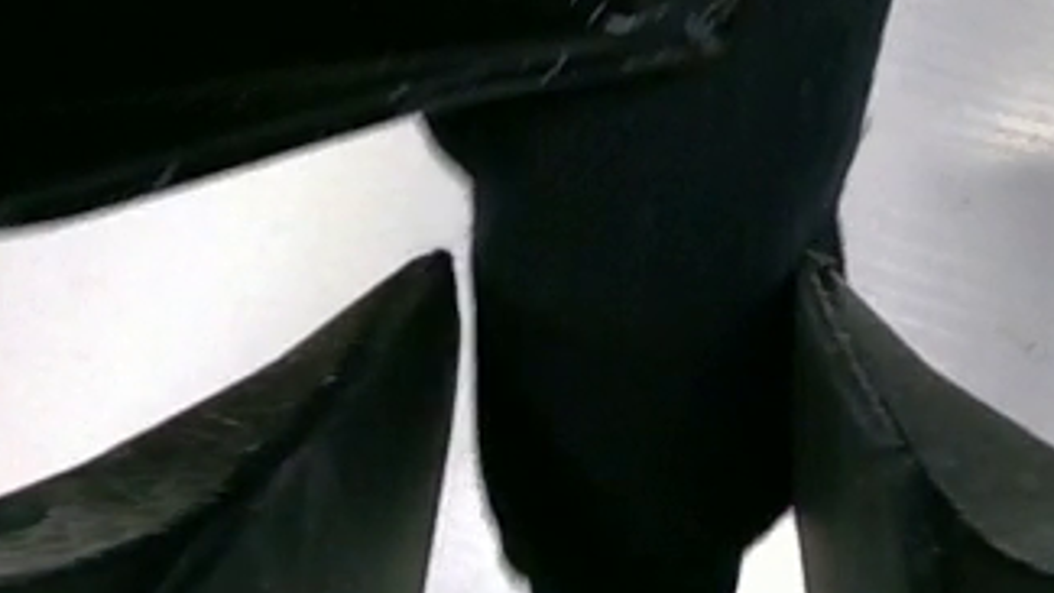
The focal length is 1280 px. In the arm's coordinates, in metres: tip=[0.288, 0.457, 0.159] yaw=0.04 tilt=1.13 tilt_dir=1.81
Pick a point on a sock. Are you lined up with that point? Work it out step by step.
Sock: at (650, 215)
Where the gripper would land if it went straight down: (613, 294)
Gap right in the picture ≈ 0.012 m
Gap up in the picture ≈ 0.007 m
Picture right, in the arm's axes = (cos(yaw), sin(yaw)) = (cos(0.04), sin(0.04)) = (0.999, 0.040)
Picture up, in the arm's axes = (-sin(yaw), cos(yaw)) = (-0.040, 0.999)
Move = gap right × picture right + gap up × picture up = 0.012 × (0.999, 0.040) + 0.007 × (-0.040, 0.999) = (0.012, 0.007) m
New position = tip + move = (0.288, 0.457) + (0.012, 0.007) = (0.300, 0.464) m
Distance to move = √(0.012² + 0.007²) = 0.014 m
Lined up (within 0.02 m)? 0.014 < 0.02, so yes
